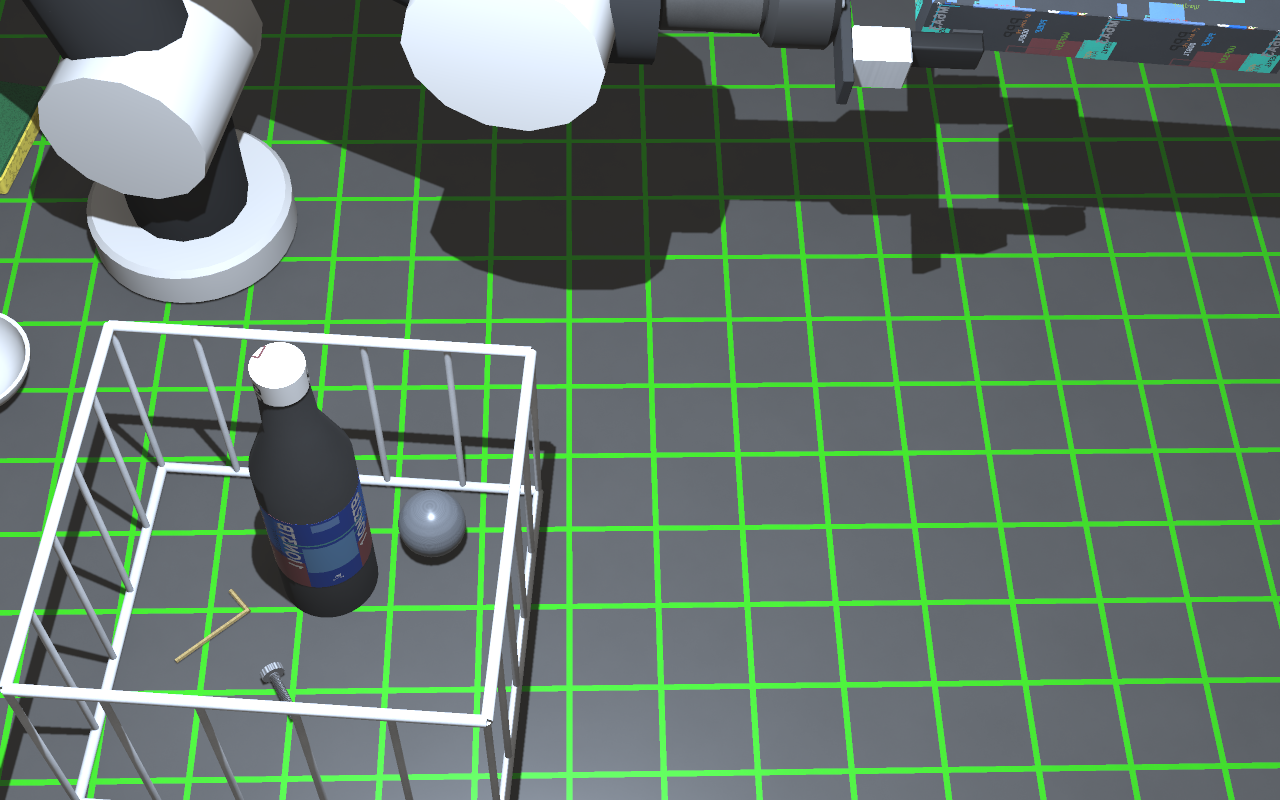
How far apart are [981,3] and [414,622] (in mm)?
504

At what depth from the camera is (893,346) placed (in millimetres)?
1243

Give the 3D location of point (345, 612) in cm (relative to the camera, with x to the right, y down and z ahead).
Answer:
(-18.4, 13.3, 111.6)

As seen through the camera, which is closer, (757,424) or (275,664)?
(275,664)

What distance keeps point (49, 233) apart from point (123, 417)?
0.580ft

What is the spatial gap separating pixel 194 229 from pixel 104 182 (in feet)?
0.262

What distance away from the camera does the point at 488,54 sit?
93.4 centimetres

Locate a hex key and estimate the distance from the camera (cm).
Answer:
(219, 629), 110.7 cm

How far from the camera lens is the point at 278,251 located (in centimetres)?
126.2

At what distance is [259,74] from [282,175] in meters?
0.143

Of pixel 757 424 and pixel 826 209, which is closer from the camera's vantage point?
pixel 757 424

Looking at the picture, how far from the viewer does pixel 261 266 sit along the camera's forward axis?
1.252 meters

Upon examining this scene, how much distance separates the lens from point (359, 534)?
1.065 metres

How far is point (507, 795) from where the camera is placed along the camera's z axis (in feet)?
3.429

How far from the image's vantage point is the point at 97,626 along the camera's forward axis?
105.2cm

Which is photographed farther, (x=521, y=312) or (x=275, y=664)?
(x=521, y=312)

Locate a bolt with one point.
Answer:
[274,677]

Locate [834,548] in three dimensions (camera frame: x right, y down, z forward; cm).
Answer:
(12.6, 9.6, 115.1)

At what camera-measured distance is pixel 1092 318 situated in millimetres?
1260
